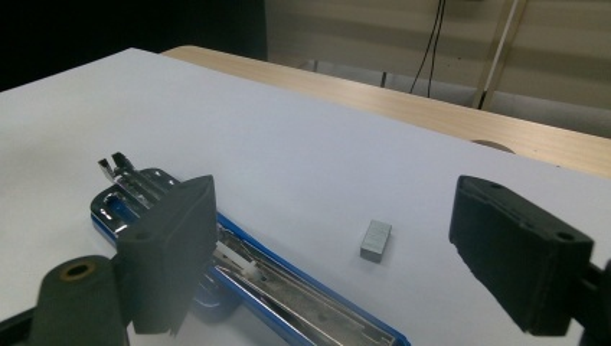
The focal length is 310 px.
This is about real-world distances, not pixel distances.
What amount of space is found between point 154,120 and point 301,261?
0.236m

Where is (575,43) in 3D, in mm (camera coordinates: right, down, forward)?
(900, -427, 1035)

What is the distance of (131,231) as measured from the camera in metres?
0.066

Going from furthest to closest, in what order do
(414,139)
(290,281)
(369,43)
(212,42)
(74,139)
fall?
(369,43), (212,42), (74,139), (414,139), (290,281)

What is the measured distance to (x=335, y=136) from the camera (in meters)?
0.285

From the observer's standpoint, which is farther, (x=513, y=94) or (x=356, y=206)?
(x=513, y=94)

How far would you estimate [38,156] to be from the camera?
0.287 meters

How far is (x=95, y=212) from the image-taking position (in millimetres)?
204

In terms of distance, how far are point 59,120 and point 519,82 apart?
1397 mm

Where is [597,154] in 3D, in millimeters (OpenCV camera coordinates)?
(262, -16, 279)

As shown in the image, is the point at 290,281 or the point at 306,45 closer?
the point at 290,281

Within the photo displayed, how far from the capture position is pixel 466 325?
15.2 cm

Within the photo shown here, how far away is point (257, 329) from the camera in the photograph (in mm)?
157

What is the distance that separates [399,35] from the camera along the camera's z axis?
4.186 feet

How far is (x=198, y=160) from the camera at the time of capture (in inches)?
10.57

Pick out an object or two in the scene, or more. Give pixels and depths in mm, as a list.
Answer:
- small grey staple block [375,240]: 187 mm

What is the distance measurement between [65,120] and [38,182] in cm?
11.0

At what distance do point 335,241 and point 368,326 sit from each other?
0.082 m
